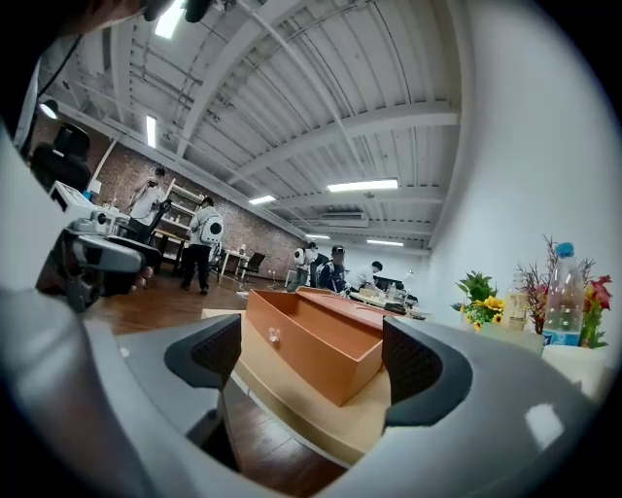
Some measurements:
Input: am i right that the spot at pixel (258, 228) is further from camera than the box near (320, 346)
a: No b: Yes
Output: b
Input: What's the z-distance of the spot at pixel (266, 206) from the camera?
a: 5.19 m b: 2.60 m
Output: a
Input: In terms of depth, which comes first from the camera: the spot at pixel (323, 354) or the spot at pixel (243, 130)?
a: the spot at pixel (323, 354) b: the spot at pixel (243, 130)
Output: a
